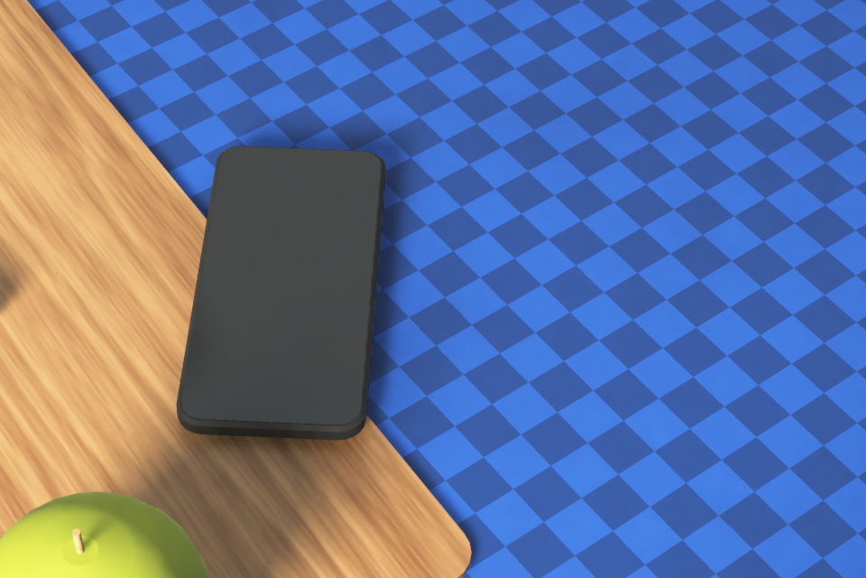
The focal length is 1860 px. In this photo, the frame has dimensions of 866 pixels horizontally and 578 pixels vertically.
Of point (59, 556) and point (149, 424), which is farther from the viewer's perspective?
point (149, 424)

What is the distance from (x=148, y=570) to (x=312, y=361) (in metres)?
0.146

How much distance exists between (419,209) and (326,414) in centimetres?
11.9

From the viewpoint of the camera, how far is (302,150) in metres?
0.770

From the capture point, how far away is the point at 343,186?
75.7 cm

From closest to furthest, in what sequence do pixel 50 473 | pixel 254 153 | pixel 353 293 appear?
pixel 50 473
pixel 353 293
pixel 254 153

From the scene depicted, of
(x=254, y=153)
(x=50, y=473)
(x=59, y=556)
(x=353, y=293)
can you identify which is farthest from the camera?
(x=254, y=153)

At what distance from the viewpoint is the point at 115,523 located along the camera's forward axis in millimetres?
578

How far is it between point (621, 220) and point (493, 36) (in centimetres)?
12.3

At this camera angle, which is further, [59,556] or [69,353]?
[69,353]

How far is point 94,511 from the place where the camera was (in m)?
0.581

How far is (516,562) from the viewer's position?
654 millimetres

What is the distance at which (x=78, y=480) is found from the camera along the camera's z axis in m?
0.671

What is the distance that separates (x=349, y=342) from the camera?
704 mm

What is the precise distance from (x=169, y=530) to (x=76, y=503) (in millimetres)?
30

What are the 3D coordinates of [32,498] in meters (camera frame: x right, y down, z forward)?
(-0.144, 0.075, 0.665)

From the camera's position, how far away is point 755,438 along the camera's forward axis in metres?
0.691

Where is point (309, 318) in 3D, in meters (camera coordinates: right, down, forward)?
(-0.047, 0.011, 0.711)

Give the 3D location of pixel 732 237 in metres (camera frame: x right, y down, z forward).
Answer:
(0.122, -0.021, 0.757)

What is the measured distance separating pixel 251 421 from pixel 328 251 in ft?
0.287

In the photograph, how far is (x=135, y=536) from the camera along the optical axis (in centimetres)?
57.6

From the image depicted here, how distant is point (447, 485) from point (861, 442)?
0.155 metres

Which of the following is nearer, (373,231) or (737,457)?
(737,457)
